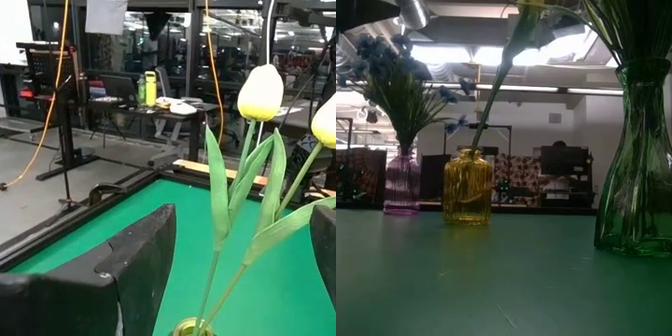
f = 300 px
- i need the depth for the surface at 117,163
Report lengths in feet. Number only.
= 10
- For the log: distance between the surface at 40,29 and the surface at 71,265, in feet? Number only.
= 13
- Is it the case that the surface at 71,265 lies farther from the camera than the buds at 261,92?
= No
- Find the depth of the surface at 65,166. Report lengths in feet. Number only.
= 9
